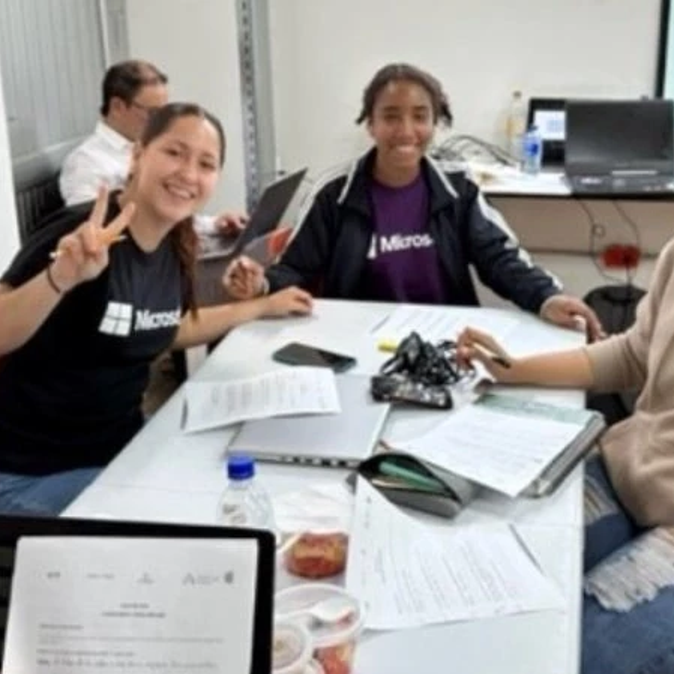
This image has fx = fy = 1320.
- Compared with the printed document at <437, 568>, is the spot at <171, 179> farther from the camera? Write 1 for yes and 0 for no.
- 1
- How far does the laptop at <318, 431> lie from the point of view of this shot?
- The laptop at <318, 431> sits about 192.4 centimeters away.
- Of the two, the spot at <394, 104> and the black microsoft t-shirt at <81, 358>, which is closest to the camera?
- That's the black microsoft t-shirt at <81, 358>.
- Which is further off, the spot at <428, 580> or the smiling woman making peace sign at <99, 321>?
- The smiling woman making peace sign at <99, 321> lies farther out.
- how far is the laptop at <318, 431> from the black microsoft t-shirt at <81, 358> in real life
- Around 44.0 centimeters.
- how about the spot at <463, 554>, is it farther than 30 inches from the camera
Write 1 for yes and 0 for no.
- 1
